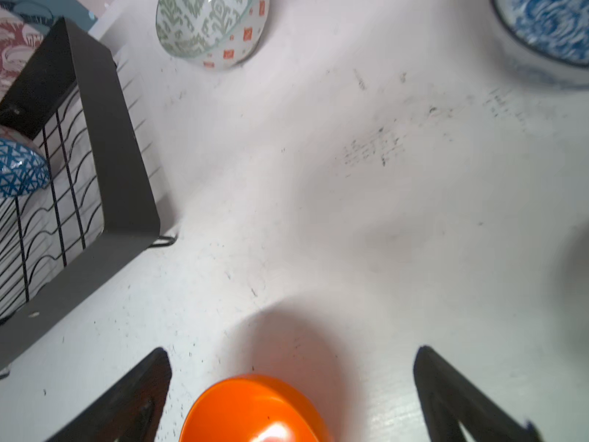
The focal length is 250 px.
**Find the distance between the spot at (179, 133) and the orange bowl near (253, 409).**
~10 in

